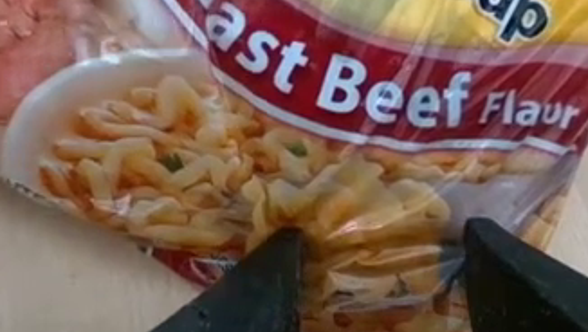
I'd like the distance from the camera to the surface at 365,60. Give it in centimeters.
9.2 centimeters

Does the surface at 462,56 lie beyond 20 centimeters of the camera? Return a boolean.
false

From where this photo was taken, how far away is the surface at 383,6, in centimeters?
9.0 centimeters

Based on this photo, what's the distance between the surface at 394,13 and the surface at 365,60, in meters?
0.008 meters

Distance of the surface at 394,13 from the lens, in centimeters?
9.0 centimeters

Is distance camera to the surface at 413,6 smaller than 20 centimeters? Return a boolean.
true

